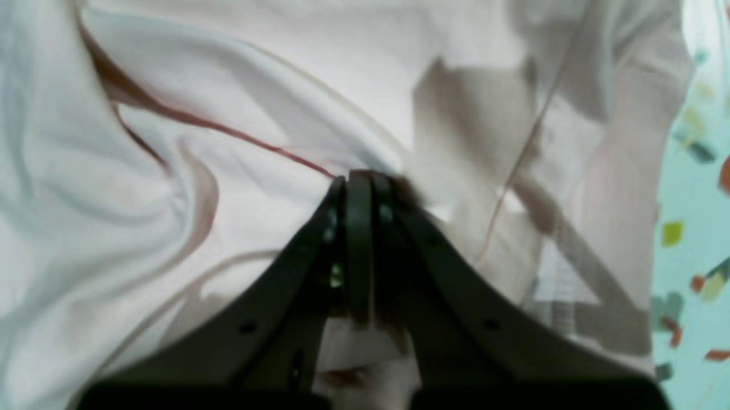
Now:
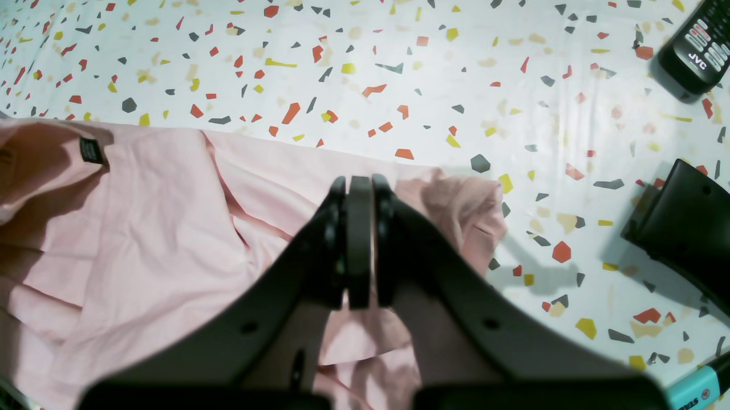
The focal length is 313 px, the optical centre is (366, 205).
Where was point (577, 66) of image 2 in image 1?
out of view
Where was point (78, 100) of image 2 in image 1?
out of view
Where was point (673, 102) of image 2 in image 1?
out of view
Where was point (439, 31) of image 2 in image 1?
out of view
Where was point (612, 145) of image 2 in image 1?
out of view
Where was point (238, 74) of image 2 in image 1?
out of view
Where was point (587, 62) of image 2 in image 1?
out of view
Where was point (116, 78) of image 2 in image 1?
out of view
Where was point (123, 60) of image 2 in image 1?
out of view
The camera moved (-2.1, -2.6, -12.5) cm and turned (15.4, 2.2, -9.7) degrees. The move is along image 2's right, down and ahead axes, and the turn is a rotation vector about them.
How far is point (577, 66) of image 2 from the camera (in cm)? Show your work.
Match in image 1: out of view, so can't triangulate
Estimated depth ≈ 23.8 cm
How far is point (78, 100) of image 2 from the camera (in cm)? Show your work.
Match in image 1: out of view, so can't triangulate
Estimated depth ≈ 26.9 cm
